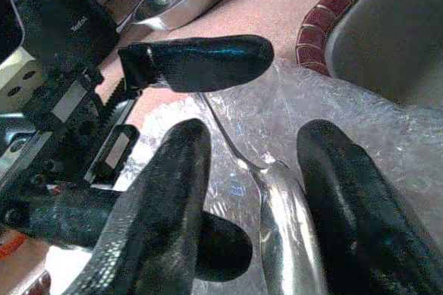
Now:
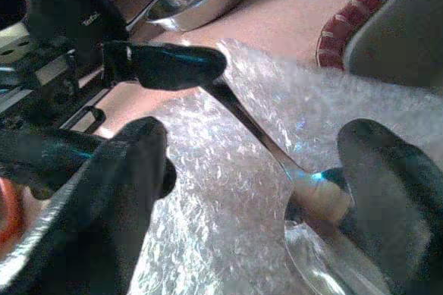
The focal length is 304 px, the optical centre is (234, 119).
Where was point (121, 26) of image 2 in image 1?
[112, 29]
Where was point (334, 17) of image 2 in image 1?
[316, 8]
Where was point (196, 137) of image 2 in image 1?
hidden
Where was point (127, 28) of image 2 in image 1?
[117, 31]
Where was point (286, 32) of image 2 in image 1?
[268, 26]
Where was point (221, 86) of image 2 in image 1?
moved
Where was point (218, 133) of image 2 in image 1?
hidden
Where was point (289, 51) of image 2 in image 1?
hidden
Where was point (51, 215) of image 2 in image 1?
on the gripper
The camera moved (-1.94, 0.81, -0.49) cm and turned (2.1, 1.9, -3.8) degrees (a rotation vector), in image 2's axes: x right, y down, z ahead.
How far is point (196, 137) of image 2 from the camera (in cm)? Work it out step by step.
Same point in image 1: hidden, so can't triangulate
Depth by eye ≈ 17.1 cm
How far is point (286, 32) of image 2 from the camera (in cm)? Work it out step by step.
Same point in image 1: (268, 26)
Lens distortion: small
Corrected for the turn = (268, 26) rotated by (-2.1, -1.9, 3.8) degrees = (263, 40)
Disparity in x = 263 - 286 = -23 px
Pixels from centre = 263 - 234 = 29 px
Depth = (focal length × move right - pixels from centre × move ahead) / disparity = (304 × (-1.94) - 29 × (-0.49)) / (-23) = (-589.76 - (-14.21)) / (-23) = -575.55 / (-23) = 25.0 cm
